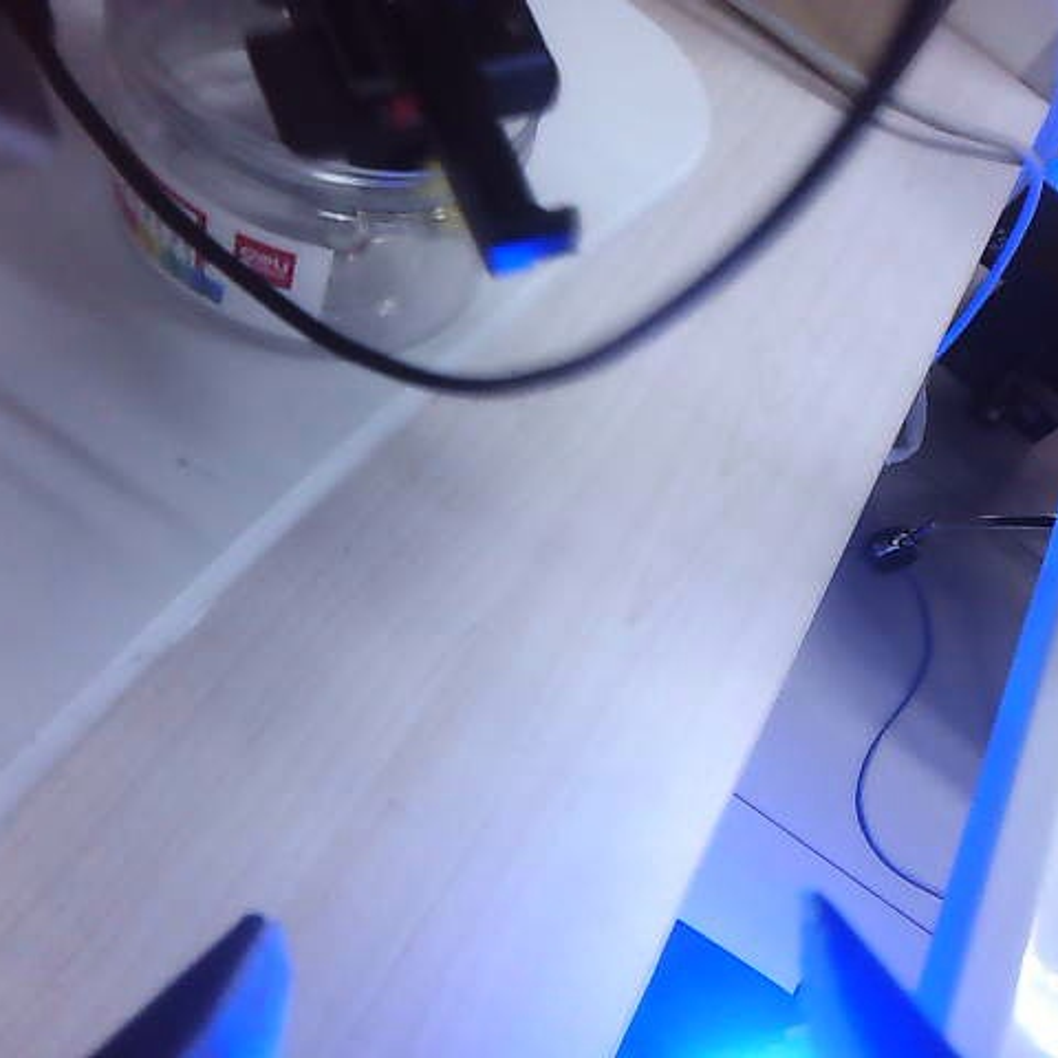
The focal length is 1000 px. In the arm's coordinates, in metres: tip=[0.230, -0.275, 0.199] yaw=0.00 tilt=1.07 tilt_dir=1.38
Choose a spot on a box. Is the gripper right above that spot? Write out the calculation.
Box: at (309, 245)
Where the gripper would land: (336, 1048)
Error right in the picture ≈ -0.043 m
Error up in the picture ≈ 0.156 m
Picture right, in the arm's axes = (cos(yaw), sin(yaw)) = (cos(0.00), sin(0.00)) = (1.000, 0.000)
Picture up, in the arm's axes = (-sin(yaw), cos(yaw)) = (0.000, 1.000)
Move = error right × picture right + error up × picture up = -0.043 × (1.000, 0.000) + 0.156 × (0.000, 1.000) = (-0.043, 0.156) m
New position = tip + move = (0.230, -0.275) + (-0.043, 0.156) = (0.187, -0.119) m
Length of the move = √((-0.043)² + 0.156²) = 0.162 m
Lined up (within 0.02 m)? 0.162 ≥ 0.02, so no
